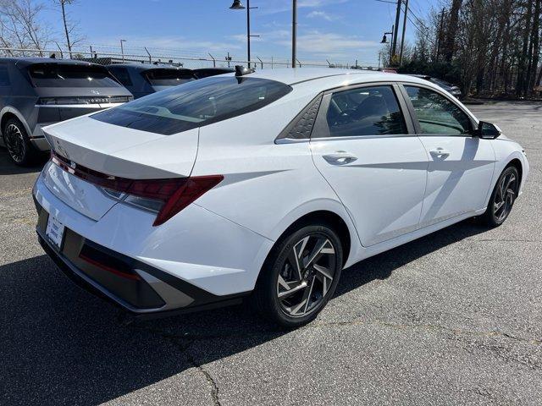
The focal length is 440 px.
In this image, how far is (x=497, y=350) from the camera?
269 centimetres

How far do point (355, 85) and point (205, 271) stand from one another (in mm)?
1768

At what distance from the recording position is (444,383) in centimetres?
239

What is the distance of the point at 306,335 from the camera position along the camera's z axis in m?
2.78

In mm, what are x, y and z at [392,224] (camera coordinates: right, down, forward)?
(917, 163, 3295)

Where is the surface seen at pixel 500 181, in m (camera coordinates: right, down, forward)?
(2.40, -0.23, 4.56)

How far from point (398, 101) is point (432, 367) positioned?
1.95m

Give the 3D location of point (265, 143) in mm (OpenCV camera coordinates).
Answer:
(-31, -341, 2496)

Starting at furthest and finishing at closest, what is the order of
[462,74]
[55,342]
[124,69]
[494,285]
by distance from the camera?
[462,74] → [124,69] → [494,285] → [55,342]

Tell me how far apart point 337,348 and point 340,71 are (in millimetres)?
2018

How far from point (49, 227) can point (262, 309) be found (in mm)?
1360

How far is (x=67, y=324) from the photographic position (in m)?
2.76

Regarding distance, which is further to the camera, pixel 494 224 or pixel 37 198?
pixel 494 224

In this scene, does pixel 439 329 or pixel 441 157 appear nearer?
pixel 439 329

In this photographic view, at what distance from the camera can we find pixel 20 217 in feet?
15.0

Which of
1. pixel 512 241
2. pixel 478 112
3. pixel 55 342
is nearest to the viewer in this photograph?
pixel 55 342

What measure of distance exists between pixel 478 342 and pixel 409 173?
1.25 meters

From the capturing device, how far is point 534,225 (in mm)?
4934

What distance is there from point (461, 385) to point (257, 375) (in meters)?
1.12

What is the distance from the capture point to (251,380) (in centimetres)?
236

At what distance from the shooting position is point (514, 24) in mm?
26500

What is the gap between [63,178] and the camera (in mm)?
2555
